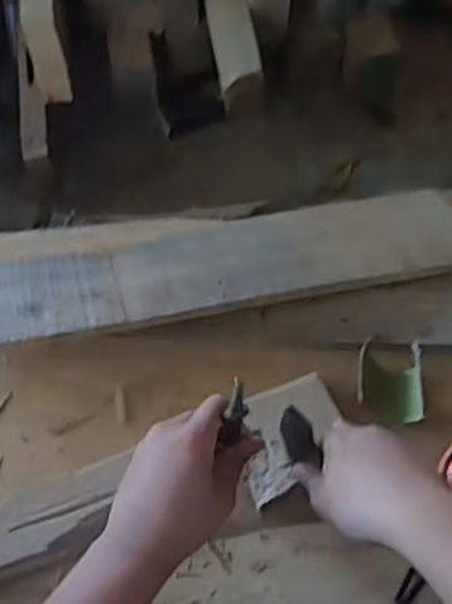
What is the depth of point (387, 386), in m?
0.658
